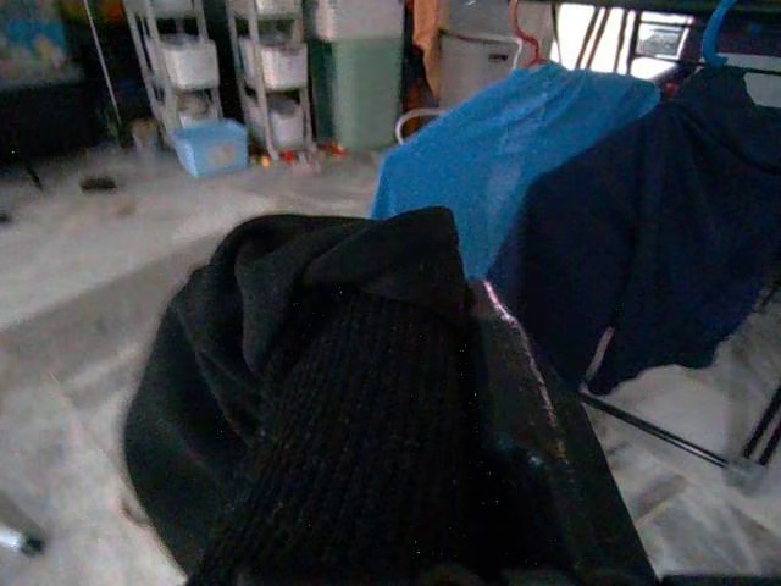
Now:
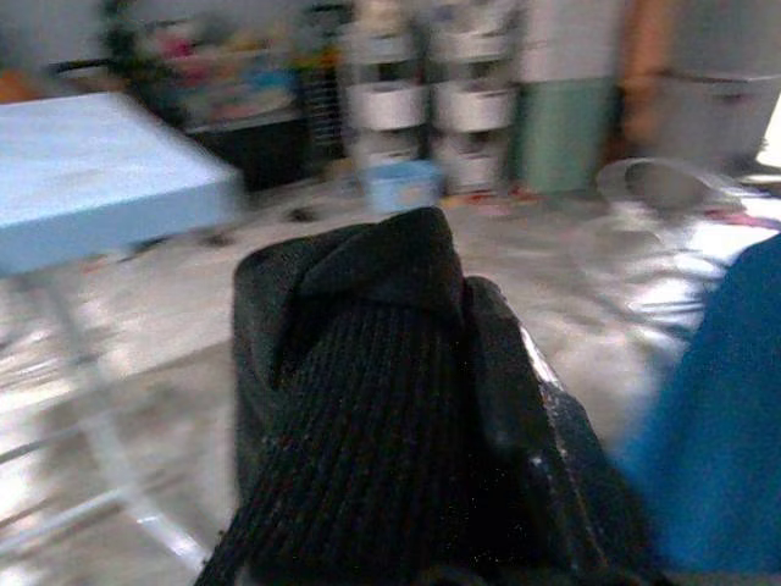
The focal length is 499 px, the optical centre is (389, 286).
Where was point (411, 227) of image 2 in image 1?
on the gripper
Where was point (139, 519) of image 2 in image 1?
out of view
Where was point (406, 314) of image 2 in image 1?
on the gripper
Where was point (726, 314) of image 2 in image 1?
hidden
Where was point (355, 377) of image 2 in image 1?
on the gripper
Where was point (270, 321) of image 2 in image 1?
on the gripper
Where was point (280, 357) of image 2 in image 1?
on the gripper
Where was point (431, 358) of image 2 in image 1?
on the gripper
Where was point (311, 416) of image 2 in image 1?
on the gripper
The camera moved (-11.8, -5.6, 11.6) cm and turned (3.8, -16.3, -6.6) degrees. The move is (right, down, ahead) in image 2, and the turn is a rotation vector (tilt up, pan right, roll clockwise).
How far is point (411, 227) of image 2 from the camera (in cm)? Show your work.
Same point in image 1: it moves with the camera, so can't triangulate
Estimated depth ≈ 8.0 cm
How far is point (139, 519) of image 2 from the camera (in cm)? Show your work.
Same point in image 1: out of view, so can't triangulate
Estimated depth ≈ 94.4 cm
